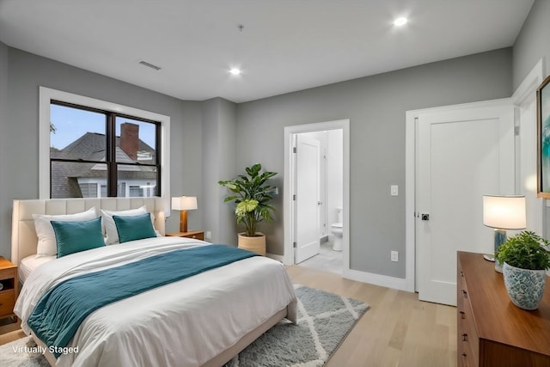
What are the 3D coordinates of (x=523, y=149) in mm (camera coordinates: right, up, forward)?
(2303, 318, 2564)

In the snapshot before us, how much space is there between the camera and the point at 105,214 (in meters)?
3.17

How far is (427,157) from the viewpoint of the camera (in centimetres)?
309

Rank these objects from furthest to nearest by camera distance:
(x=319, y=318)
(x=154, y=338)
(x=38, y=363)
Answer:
(x=319, y=318) → (x=38, y=363) → (x=154, y=338)

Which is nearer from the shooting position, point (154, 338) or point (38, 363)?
point (154, 338)

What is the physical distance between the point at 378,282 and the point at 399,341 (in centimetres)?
125

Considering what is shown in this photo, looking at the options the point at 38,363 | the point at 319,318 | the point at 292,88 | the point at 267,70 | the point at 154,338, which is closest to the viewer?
the point at 154,338

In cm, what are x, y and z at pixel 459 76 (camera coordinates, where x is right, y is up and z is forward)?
(201, 117, 302)

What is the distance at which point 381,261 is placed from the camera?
348 cm

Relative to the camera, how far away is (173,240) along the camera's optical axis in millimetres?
3051

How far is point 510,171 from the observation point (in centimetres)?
267

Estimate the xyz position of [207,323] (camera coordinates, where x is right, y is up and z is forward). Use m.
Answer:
(-0.41, -0.86, 1.70)

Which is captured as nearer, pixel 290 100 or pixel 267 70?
pixel 267 70

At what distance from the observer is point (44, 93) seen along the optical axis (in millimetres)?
3047

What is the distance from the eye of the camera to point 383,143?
11.4 ft

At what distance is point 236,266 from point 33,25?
277cm

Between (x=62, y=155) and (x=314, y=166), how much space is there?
368 centimetres

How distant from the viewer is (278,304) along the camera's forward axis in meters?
2.27

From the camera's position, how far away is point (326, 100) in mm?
3920

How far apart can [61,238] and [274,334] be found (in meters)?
2.16

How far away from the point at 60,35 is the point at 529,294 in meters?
3.87

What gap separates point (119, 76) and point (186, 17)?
1837 millimetres

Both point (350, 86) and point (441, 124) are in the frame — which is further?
point (350, 86)
